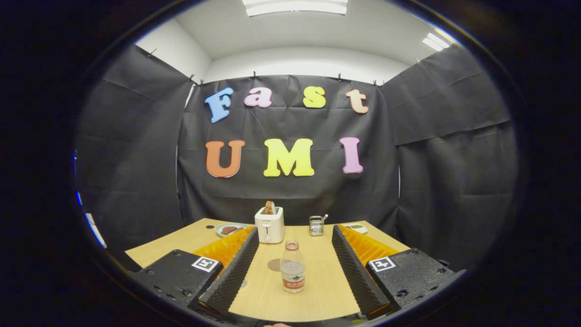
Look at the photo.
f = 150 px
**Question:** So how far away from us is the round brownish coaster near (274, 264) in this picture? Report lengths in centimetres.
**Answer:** 42.5

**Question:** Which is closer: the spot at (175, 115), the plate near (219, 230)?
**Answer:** plate near (219, 230)

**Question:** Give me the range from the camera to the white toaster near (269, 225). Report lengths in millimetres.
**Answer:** 599

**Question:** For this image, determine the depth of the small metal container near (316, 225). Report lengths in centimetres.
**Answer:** 71.0

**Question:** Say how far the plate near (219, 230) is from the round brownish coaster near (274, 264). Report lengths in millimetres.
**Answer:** 416

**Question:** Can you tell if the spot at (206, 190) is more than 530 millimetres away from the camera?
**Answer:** yes

